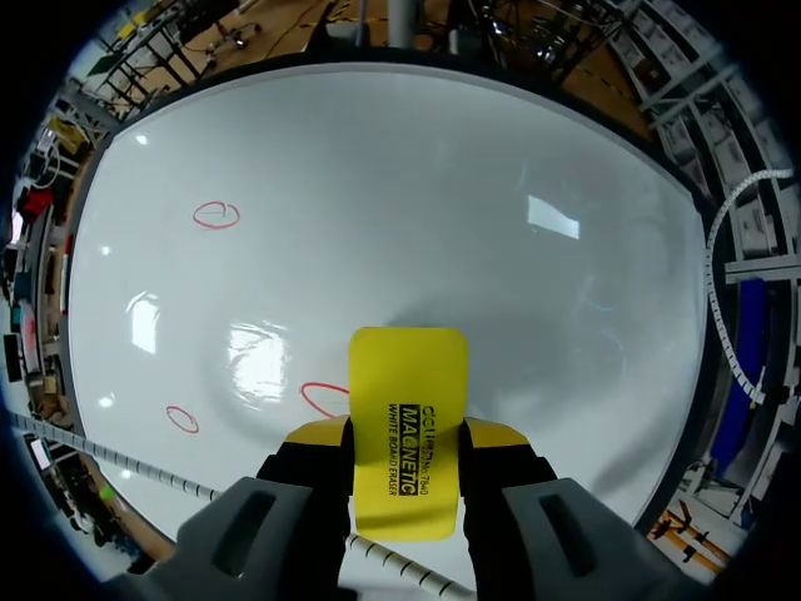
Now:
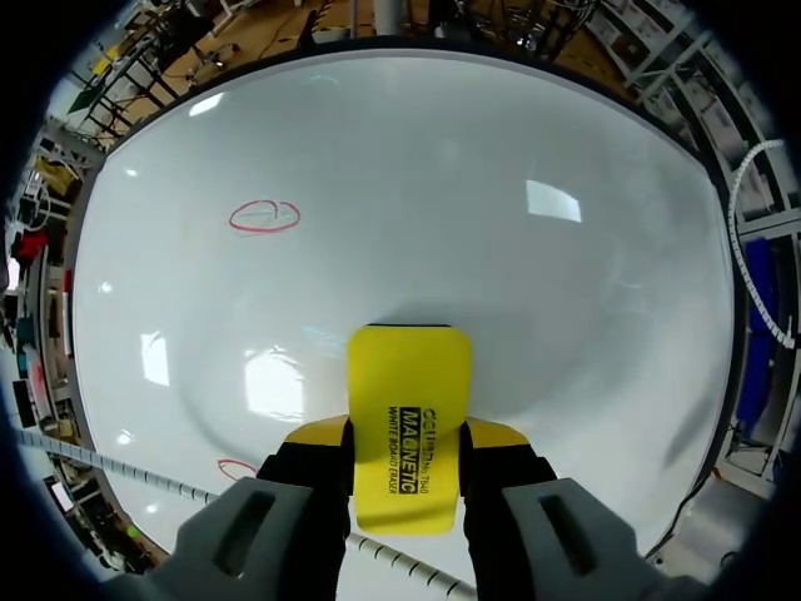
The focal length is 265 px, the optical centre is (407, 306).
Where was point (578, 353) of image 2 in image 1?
hidden
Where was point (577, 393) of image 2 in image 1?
hidden
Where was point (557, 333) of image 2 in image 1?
hidden
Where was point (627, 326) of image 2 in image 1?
[531, 346]
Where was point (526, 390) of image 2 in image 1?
hidden
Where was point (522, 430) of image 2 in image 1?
hidden
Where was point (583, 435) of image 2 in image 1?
hidden
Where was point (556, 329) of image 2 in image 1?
hidden
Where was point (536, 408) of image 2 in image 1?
hidden
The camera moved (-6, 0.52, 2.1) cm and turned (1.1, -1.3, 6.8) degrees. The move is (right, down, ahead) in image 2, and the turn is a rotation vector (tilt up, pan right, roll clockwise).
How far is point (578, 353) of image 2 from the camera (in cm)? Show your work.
Match in image 1: hidden, so can't triangulate
Estimated depth ~ 12.7 cm
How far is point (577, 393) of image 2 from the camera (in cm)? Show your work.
Match in image 1: hidden, so can't triangulate
Estimated depth ~ 12.6 cm
